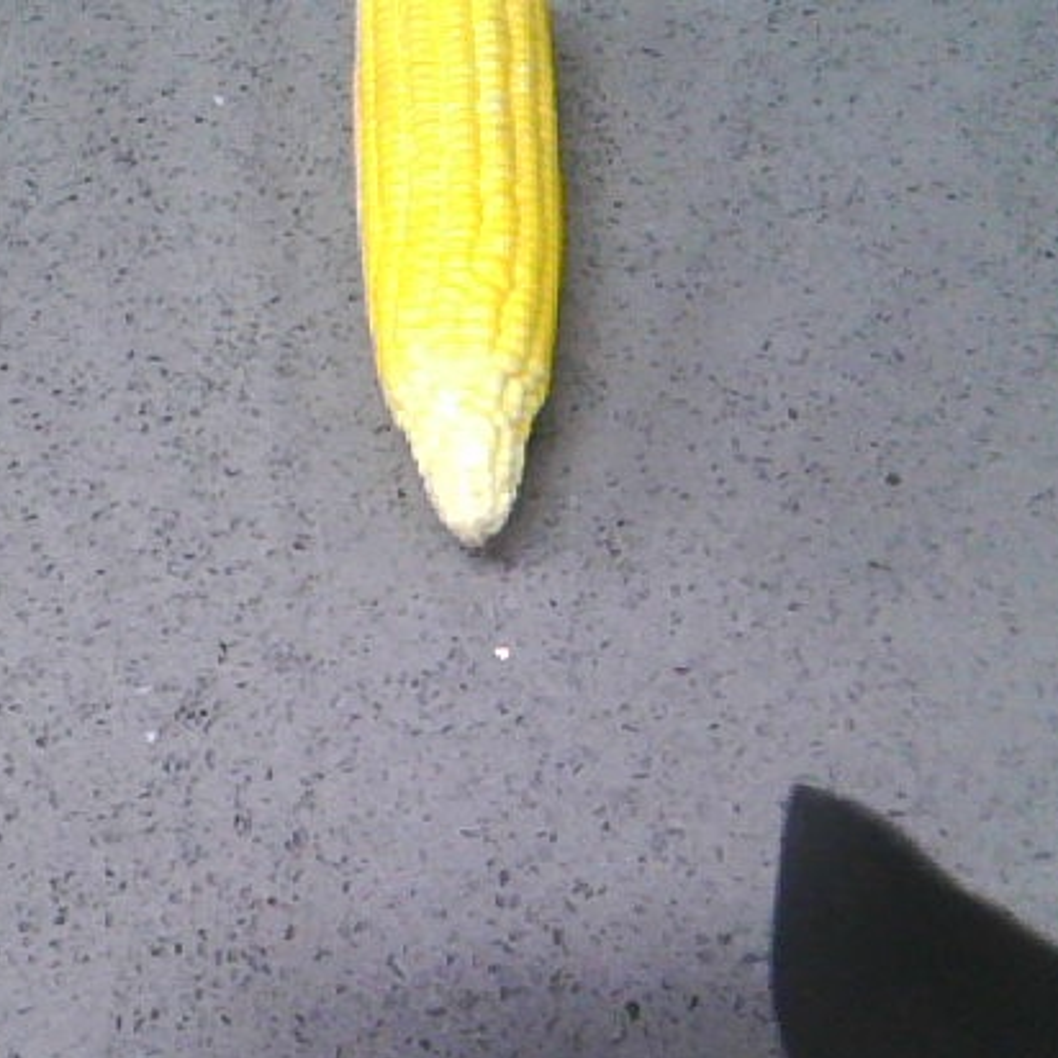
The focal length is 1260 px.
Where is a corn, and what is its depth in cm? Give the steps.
Position in the image: (466, 232)
Edge pixels: (363, 275), (563, 267)
Apparent span = sqrt((563 - 363)^2 + (275 - 267)^2) = 200 px
Real span: about 4.5 cm
Depth = focal length * real span / apparent span = 1260 * 4.5 / 200 = 28.4 cm
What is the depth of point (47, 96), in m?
0.357
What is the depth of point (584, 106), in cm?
35.6
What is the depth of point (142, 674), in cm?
27.0
